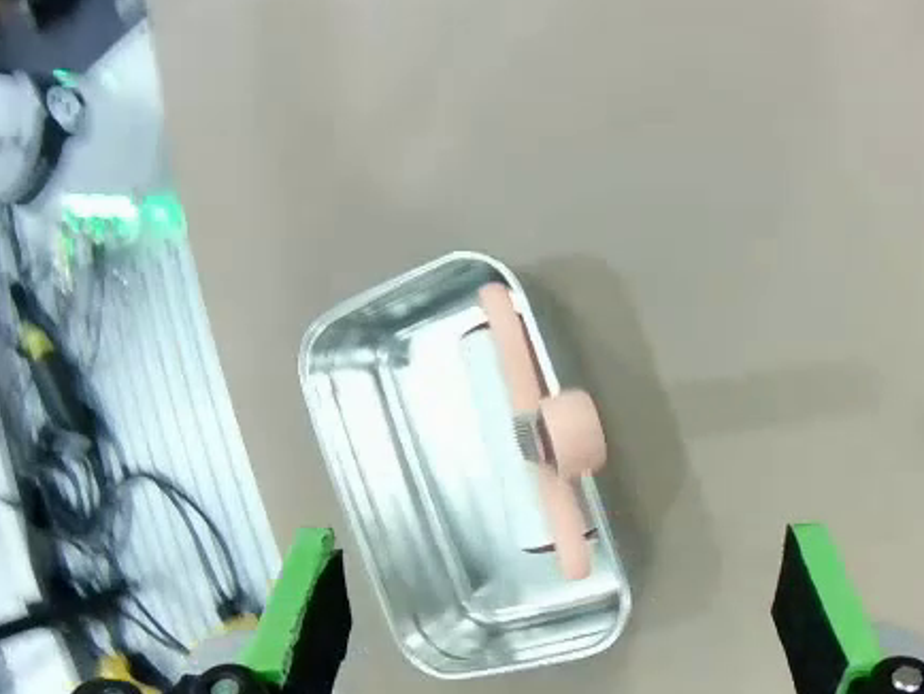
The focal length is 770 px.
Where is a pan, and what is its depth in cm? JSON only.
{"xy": [463, 465], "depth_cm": 40.0}
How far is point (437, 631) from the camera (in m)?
0.374
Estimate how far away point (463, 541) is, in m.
0.401
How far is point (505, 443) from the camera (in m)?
0.391
